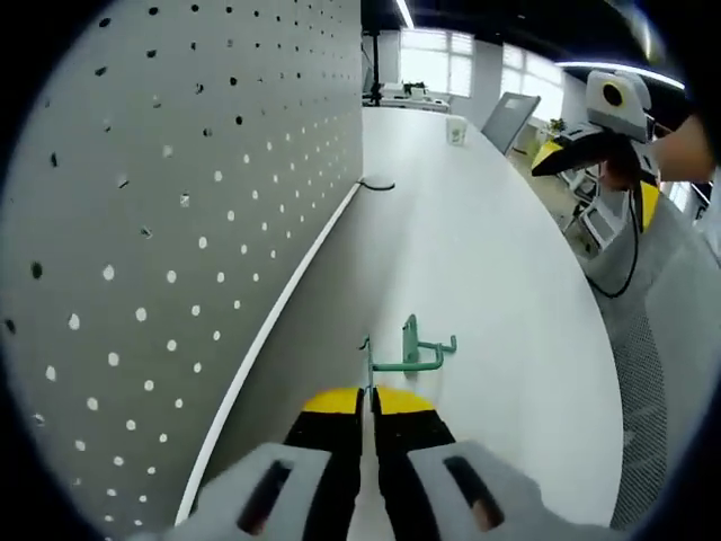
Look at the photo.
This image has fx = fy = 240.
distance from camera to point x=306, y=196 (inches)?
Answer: 8.3 inches
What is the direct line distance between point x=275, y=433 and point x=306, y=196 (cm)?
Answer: 19.9 centimeters
